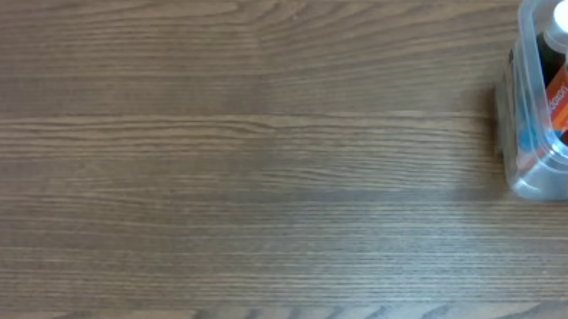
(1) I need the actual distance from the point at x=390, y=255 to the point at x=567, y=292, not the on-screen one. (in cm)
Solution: 13.6 centimeters
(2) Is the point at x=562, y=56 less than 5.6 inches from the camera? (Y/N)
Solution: N
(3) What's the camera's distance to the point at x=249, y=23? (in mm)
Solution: 448 millimeters
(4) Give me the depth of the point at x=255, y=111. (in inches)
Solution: 16.1 inches
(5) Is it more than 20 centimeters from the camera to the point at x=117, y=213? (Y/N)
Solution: Y
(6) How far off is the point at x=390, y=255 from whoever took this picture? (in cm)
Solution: 34.4 centimeters
